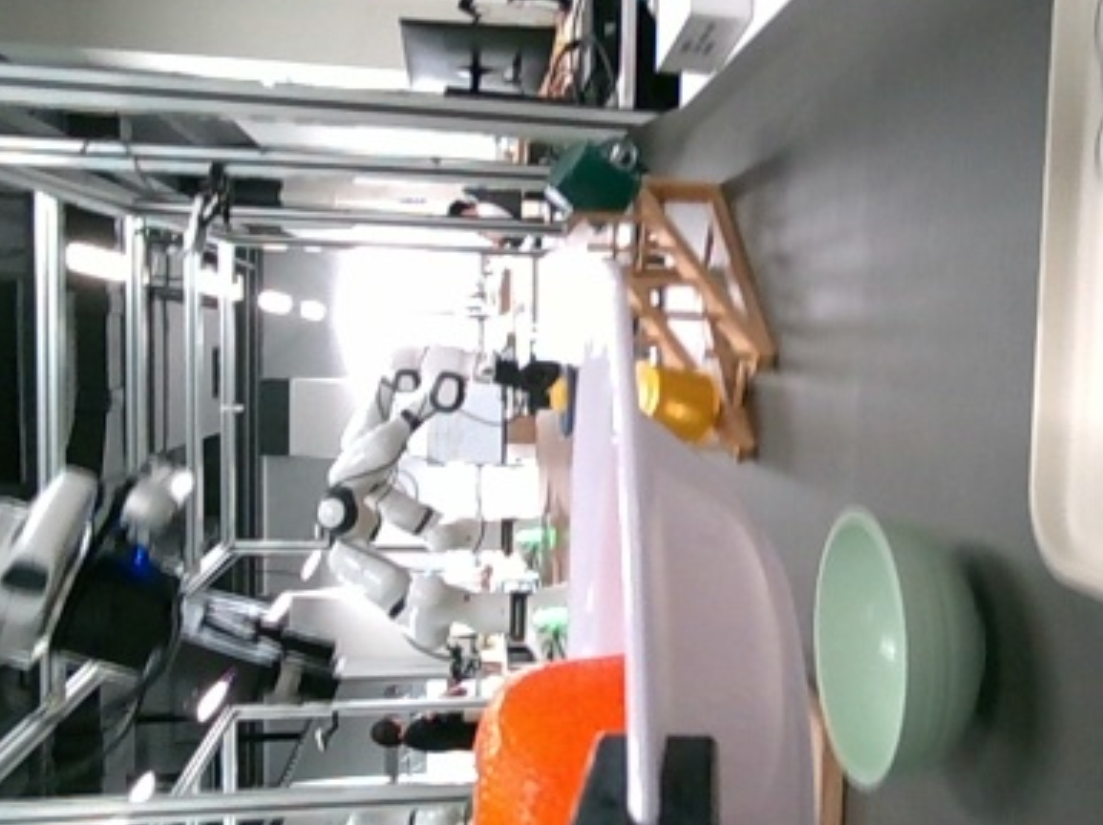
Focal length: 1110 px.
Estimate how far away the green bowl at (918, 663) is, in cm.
51.7
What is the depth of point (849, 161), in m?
0.755
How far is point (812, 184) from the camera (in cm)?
83.6
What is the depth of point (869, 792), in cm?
69.2
